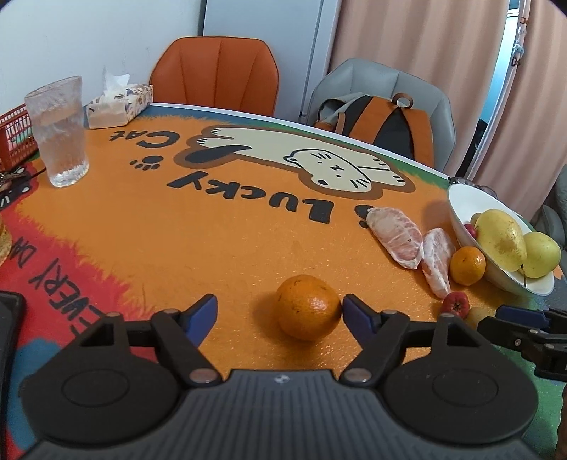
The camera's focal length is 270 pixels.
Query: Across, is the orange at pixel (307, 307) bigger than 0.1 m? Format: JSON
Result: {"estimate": false}
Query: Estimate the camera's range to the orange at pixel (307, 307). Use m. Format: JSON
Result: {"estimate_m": 0.145}
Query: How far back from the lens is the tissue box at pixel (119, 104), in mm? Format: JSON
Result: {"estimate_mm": 351}
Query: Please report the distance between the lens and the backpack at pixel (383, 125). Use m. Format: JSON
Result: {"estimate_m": 0.643}
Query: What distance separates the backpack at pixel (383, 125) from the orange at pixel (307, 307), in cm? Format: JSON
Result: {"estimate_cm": 66.2}
